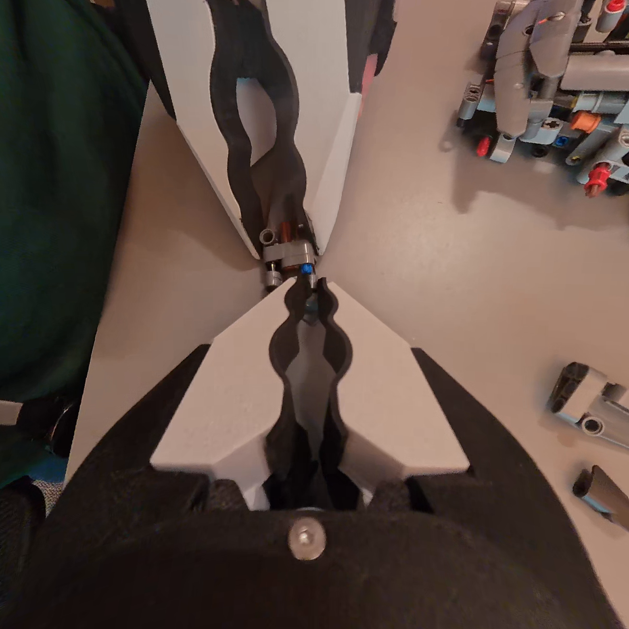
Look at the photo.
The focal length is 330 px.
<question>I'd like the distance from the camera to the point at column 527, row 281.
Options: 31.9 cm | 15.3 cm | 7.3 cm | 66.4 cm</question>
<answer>15.3 cm</answer>
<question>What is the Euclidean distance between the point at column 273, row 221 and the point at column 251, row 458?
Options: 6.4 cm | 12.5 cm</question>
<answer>12.5 cm</answer>
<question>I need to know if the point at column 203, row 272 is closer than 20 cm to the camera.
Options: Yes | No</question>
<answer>Yes</answer>
